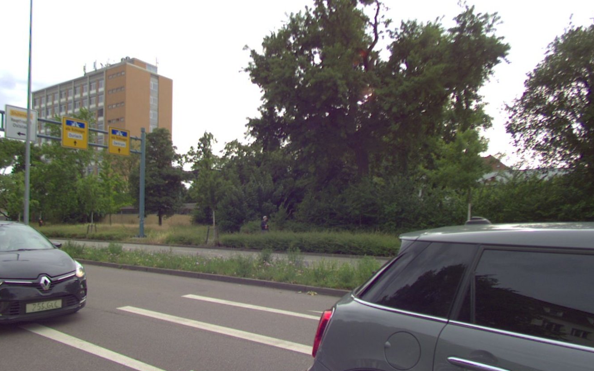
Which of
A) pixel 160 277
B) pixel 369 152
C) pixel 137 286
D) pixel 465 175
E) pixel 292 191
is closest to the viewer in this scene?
pixel 137 286

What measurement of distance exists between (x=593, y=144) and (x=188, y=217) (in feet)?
137

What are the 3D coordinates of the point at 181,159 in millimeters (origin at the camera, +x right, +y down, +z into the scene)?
(-13163, -2904, 49830)

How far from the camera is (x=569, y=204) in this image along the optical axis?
2165 centimetres

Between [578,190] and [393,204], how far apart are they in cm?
839

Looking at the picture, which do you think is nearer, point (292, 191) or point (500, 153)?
point (500, 153)

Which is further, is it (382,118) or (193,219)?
(193,219)

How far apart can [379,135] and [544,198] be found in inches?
403

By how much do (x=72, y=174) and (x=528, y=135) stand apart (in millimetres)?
51621

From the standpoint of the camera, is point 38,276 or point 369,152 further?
point 369,152

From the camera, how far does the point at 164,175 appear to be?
1809 inches

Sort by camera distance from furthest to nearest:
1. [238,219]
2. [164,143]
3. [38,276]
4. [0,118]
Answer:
[164,143] > [238,219] > [0,118] > [38,276]

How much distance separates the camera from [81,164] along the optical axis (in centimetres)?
5632

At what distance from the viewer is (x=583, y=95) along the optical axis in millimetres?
23716

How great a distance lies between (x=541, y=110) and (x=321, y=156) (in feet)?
38.1

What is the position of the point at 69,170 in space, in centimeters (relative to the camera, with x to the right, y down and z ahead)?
(-2990, -202, 5589)

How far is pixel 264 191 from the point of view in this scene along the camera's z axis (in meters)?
40.2

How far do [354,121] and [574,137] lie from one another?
34.9 feet

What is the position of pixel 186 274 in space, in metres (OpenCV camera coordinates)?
(-2.67, 2.08, 10.44)

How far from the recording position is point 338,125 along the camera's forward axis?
103ft

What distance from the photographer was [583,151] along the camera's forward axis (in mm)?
23943

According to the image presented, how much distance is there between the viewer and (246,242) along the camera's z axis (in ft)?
76.6

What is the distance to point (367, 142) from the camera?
97.0 feet
